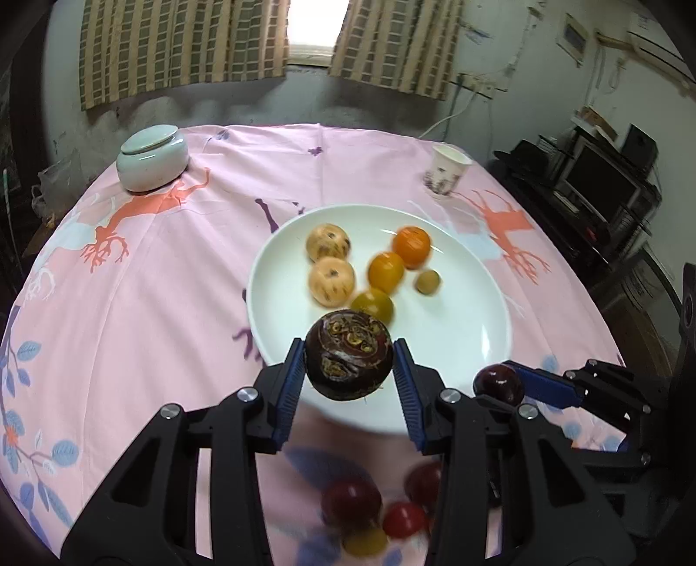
Compare the depth of the round white ceramic plate @ (x=486, y=348) and the spot at (x=332, y=169). Which is farther? The spot at (x=332, y=169)
depth from camera for the spot at (x=502, y=372)
Roughly is fine. 5 in
Let me know the depth of the spot at (x=494, y=392). Roughly is fine. 5 in
